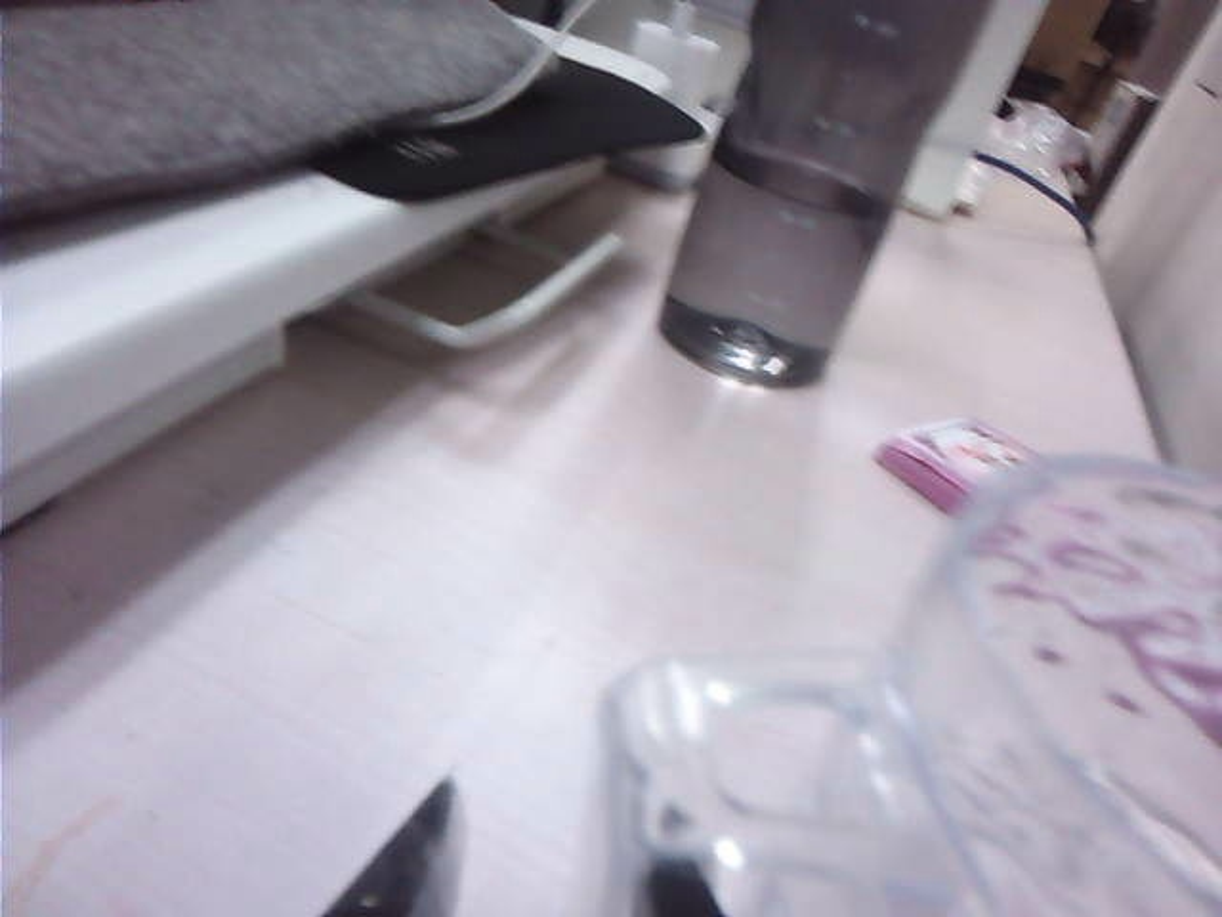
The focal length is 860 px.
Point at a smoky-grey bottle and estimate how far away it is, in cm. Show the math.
Position in the image: (846, 85)
Endpoints: (723, 127), (892, 204)
Span in pixels = √((892 - 723)² + (204 - 127)²) = 186 px
Real span ≈ 6.2 cm
Distance = focal length · real span / span in pixels = 860 · 6.2 / 186 = 28.7 cm
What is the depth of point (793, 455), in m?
0.29
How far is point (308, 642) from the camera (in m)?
0.18
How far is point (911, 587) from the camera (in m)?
0.24
